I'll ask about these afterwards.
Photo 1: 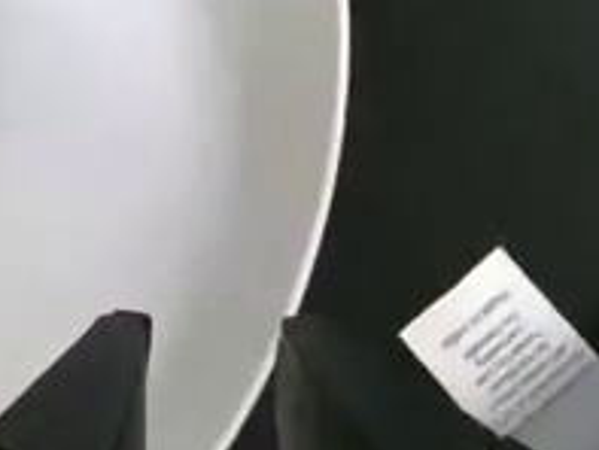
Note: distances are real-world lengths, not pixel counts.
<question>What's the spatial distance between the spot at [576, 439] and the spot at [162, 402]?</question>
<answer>0.073 m</answer>
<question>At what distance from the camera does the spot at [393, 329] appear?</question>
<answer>0.192 m</answer>
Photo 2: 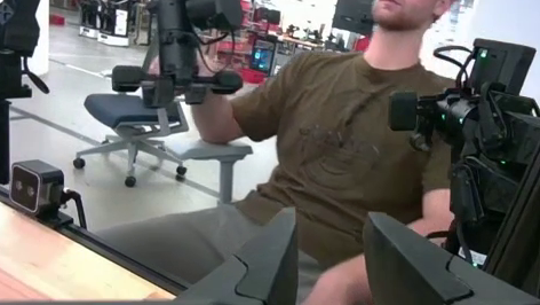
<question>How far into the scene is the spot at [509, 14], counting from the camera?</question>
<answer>2.520 m</answer>
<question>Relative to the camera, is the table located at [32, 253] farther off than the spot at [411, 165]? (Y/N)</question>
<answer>N</answer>
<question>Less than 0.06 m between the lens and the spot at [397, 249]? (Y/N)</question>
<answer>N</answer>
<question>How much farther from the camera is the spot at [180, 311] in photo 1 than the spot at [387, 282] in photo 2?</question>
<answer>0.097 m</answer>
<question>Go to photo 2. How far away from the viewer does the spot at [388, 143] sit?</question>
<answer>0.600 m</answer>
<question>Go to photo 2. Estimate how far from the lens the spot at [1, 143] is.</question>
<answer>0.784 m</answer>
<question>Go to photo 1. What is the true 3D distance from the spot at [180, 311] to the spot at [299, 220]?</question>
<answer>0.030 m</answer>
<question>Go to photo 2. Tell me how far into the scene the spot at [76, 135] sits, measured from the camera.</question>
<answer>2.810 m</answer>
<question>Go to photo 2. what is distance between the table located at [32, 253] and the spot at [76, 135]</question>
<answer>2.727 m</answer>
